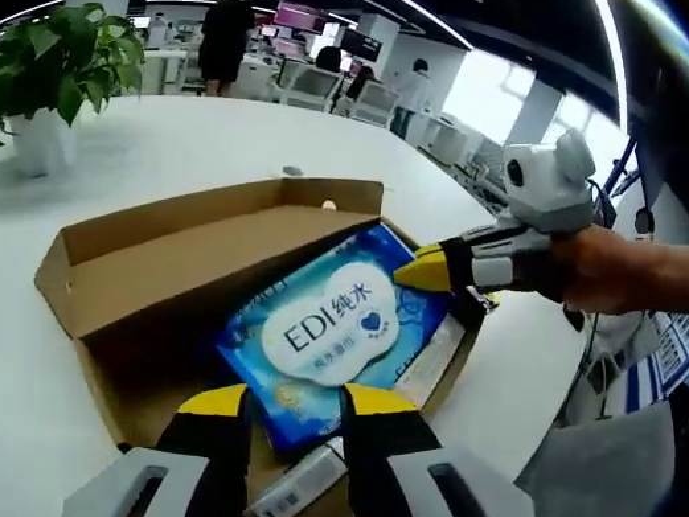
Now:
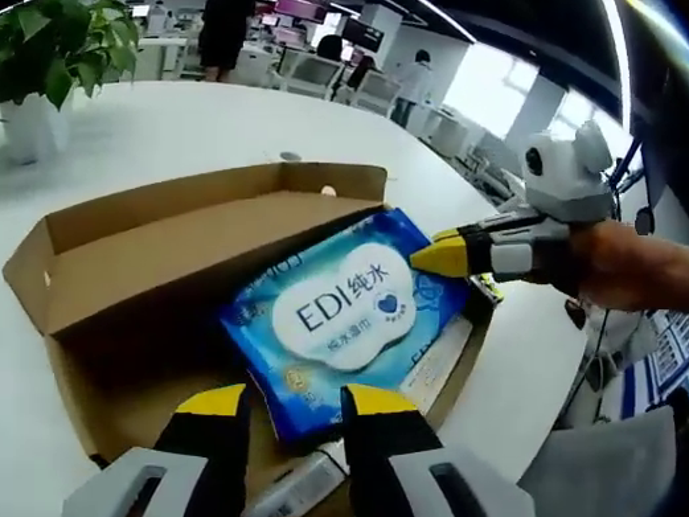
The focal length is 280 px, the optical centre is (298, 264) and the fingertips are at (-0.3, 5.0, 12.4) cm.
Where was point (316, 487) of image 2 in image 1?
[322, 476]
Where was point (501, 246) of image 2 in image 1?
[482, 260]
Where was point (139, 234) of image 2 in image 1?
[152, 247]
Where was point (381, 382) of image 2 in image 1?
[376, 386]
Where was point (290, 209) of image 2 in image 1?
[292, 224]
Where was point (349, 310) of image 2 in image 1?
[334, 329]
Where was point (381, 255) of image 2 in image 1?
[365, 274]
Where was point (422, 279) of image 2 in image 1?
[406, 294]
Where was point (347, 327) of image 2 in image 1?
[331, 346]
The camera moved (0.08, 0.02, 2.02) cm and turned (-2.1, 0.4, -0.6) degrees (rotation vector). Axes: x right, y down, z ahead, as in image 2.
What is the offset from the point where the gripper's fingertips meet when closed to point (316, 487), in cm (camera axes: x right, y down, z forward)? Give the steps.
In image 1: (322, 476)
Lens distortion: too large to triangulate
Depth by eye ≈ 13.1 cm
Right of the camera ≈ 1.1 cm
Down from the camera ≈ 13.6 cm
Offset = (right, down, depth) - fingertips = (1.1, 13.6, 13.1) - (-0.3, 5.0, 12.4) = (1.4, 8.6, 0.7) cm
Is that point where the fingertips would close? no
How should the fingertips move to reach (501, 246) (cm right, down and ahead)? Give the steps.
In image 1: (482, 260)
Lens distortion: too large to triangulate
Depth by eye ≈ 15.7 cm
Right of the camera ≈ 14.1 cm
Down from the camera ≈ -1.3 cm
Offset = (right, down, depth) - fingertips = (14.1, -1.3, 15.7) - (-0.3, 5.0, 12.4) = (14.4, -6.3, 3.3) cm
Is that point where the fingertips would close? no
